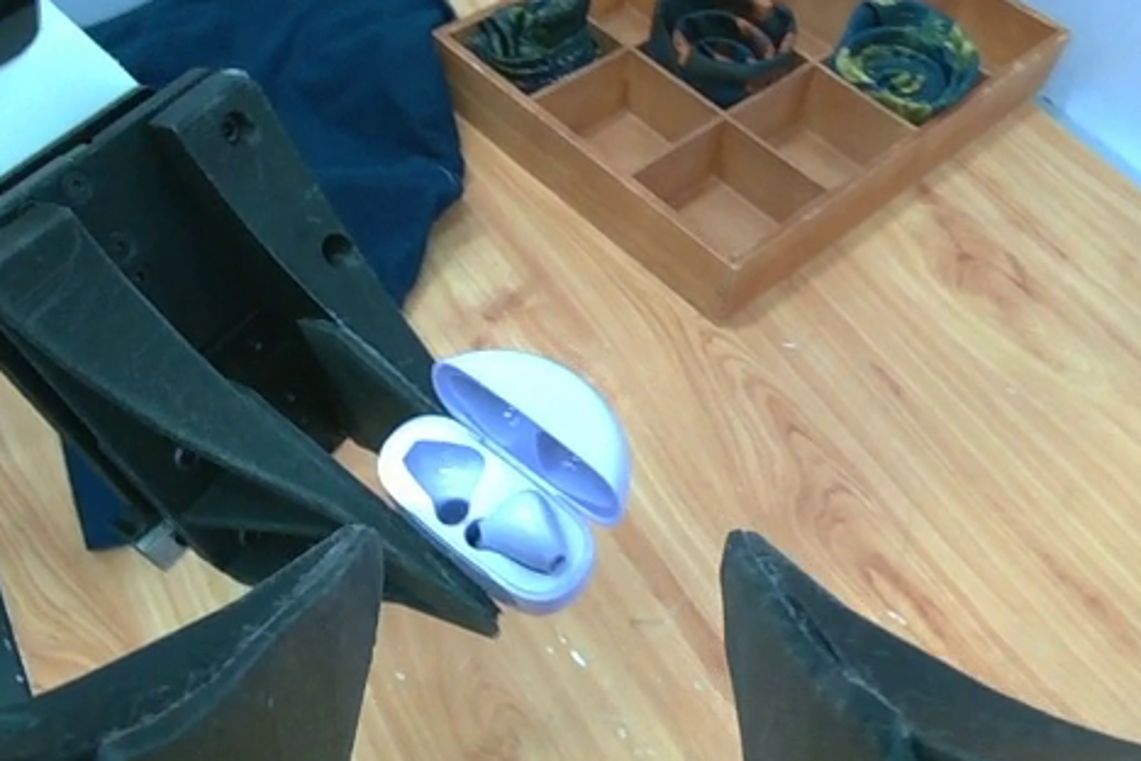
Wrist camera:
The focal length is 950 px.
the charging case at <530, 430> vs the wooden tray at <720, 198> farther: wooden tray
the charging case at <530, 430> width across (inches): 1.6
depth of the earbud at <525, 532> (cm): 18.1
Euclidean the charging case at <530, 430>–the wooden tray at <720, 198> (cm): 44.1
